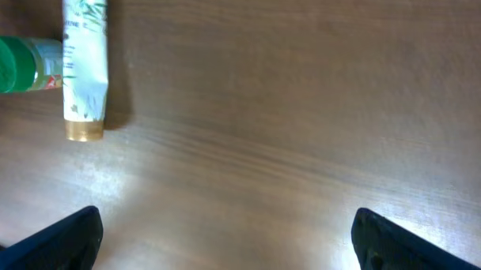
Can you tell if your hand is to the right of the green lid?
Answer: yes
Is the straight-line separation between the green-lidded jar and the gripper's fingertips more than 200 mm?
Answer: yes
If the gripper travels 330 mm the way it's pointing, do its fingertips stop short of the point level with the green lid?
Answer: no
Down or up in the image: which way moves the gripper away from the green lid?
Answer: down
